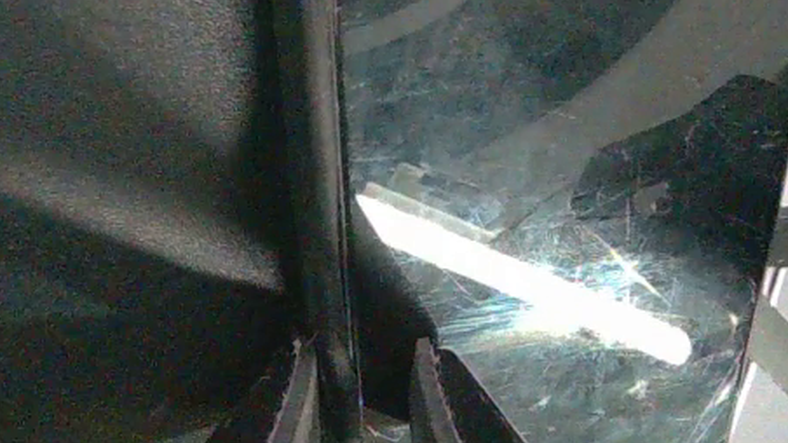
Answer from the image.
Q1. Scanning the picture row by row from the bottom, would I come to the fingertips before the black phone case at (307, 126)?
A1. yes

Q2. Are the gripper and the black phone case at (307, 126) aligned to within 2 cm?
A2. no

